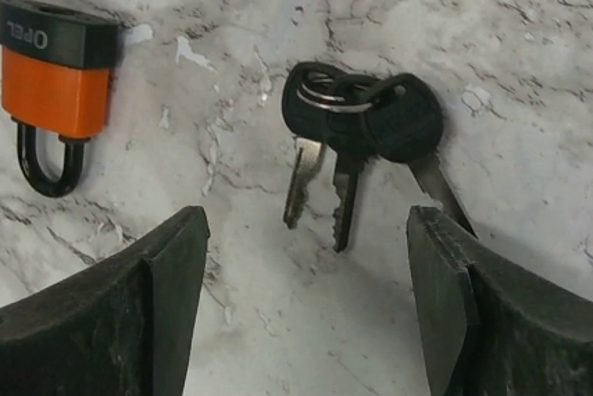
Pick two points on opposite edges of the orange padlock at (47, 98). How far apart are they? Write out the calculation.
True size ~ 4.0 cm
Edges: (1, 96), (107, 102)
Size in the image = sqrt((107 - 1)**2 + (102 - 96)**2) = 106 px
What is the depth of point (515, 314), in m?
0.075
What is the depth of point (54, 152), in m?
0.218
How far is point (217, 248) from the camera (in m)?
0.193
